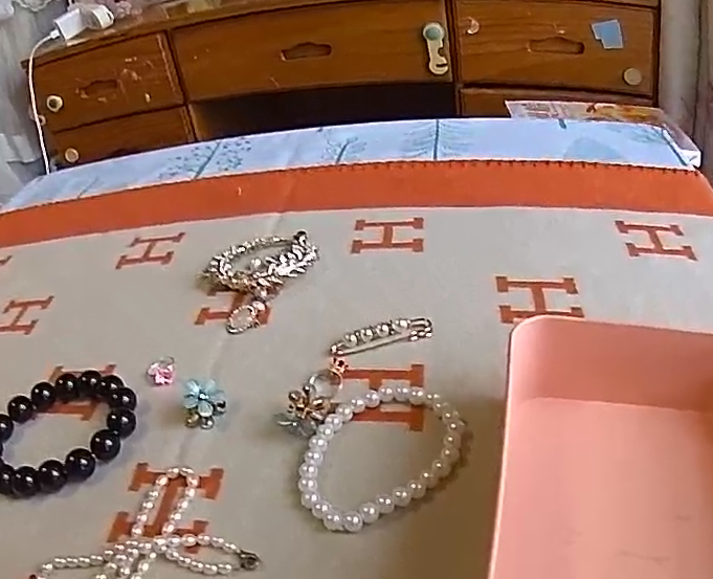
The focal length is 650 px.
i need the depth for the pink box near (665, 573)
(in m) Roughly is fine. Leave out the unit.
0.20

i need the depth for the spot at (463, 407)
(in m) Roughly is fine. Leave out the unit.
0.28

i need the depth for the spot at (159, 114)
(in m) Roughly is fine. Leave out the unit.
1.18

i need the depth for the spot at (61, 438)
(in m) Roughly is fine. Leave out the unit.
0.30

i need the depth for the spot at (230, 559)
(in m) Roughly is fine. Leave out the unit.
0.23

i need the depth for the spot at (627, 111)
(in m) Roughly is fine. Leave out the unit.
0.87

